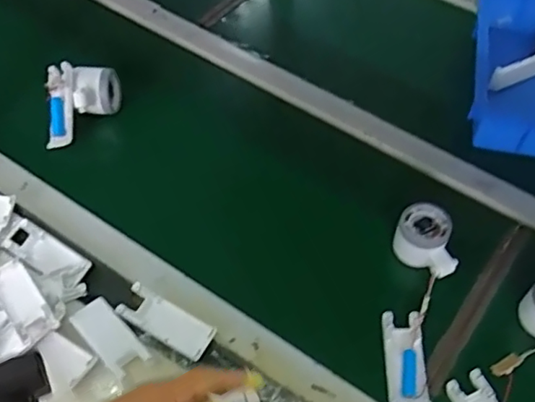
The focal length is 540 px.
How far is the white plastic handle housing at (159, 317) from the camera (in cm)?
58.8
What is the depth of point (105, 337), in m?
0.560
